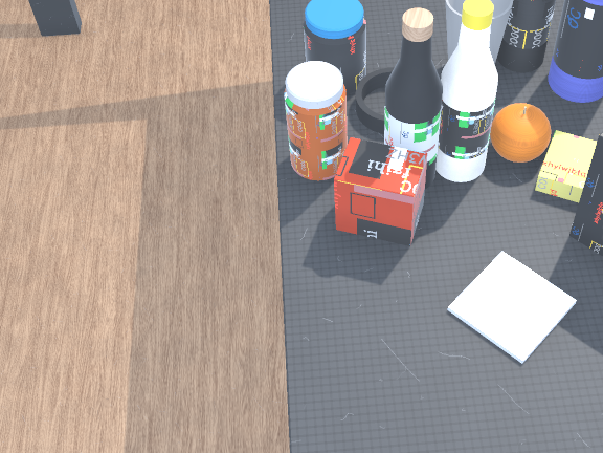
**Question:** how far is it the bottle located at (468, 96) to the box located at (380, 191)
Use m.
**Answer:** About 0.134 meters.

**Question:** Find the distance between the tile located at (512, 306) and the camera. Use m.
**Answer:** About 0.940 meters.

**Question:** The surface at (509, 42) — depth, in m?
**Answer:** About 1.125 meters.

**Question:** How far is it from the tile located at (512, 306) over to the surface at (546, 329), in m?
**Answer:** About 0.042 meters.

